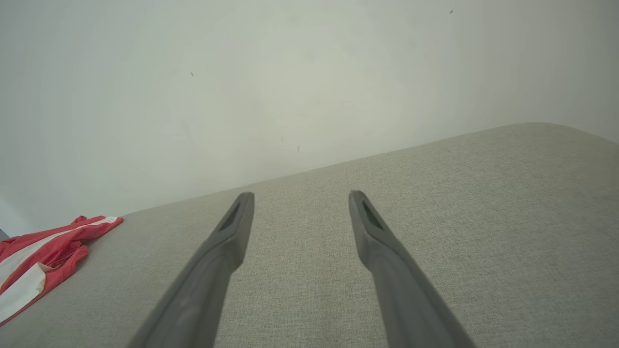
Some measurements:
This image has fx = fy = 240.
At what distance from the camera does the spot at (546, 256) appear? Answer in a sentence.
From where the picture was taken, the spot at (546, 256) is about 190 mm away.
camera to the spot at (461, 94) distance pls
Answer in a sentence.
In this image, the depth of the spot at (461, 94) is roughly 520 mm.
what depth is the spot at (498, 138) at
Answer in a sentence.
In camera coordinates, the spot at (498, 138) has a depth of 382 mm.
What's the camera depth reading for the spot at (391, 302)? Answer in a sentence.
The image puts the spot at (391, 302) at a depth of 67 mm.
The spot at (128, 107) is how far from the camera? Answer in a sentence.
From the look of it, the spot at (128, 107) is 608 mm from the camera.
Along the optical axis, what's the offset from the spot at (381, 174) to the spot at (353, 149)? Answer in a sentence.
Behind the spot at (381, 174), at a greater camera distance, sits the spot at (353, 149), by 238 mm.
What's the straight distance from the spot at (391, 302) over to the spot at (461, 94)? Answer in a sentence.
The spot at (391, 302) and the spot at (461, 94) are 607 mm apart.
